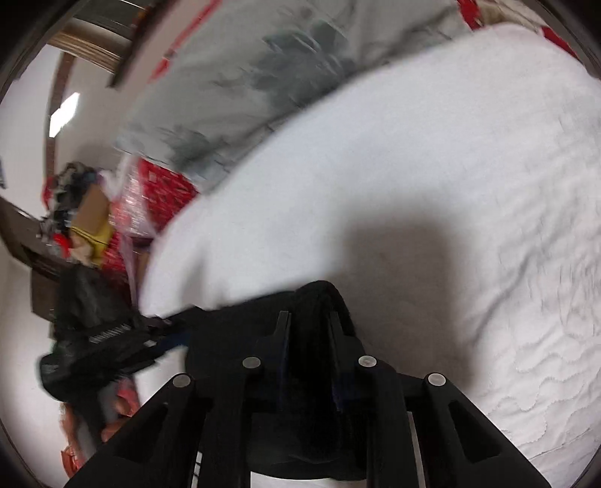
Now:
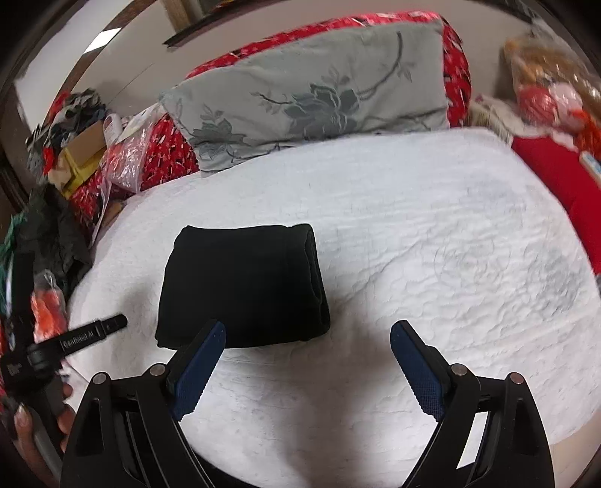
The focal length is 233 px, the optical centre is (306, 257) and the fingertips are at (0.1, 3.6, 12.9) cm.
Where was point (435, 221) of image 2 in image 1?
[543, 199]
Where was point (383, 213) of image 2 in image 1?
[455, 203]
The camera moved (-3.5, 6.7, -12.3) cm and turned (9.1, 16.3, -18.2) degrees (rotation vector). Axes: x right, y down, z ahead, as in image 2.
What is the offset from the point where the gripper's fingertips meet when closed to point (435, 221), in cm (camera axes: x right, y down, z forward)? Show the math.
In image 1: (543, 199)
Lens distortion: too large to triangulate
Depth by eye ≈ 24.4 cm
Right of the camera ≈ 15.4 cm
Down from the camera ≈ -4.4 cm
From the fingertips = (right, down, depth) - fingertips = (15.4, -4.4, 24.4) - (0.1, 3.6, 12.9) = (15.3, -8.0, 11.5) cm
Is that point where the fingertips would close? no
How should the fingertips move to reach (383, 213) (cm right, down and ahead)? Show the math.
In image 1: (455, 203)
Lens distortion: large, but it has little effect on this depth
Corrected for the turn = (455, 203) rotated by (-9.1, -16.3, 18.2) degrees = (376, 278)
Parallax in y = 278 - 213 = 65 px
Pixels from centre = 278 - 257 = 21 px
Depth = (focal length * move down - pixels from centre * move ahead) / parallax = (233 * 6.7 - 21 * (-12.3)) / 65 = (1561.1 - (-258.3)) / 65 = 1819.4 / 65 = 28.0 cm
Right of the camera ≈ 9.8 cm
Down from the camera ≈ -5.6 cm
From the fingertips = (right, down, depth) - fingertips = (9.8, -5.6, 28.0) - (0.1, 3.6, 12.9) = (9.7, -9.2, 15.1) cm
Is that point where the fingertips would close? no
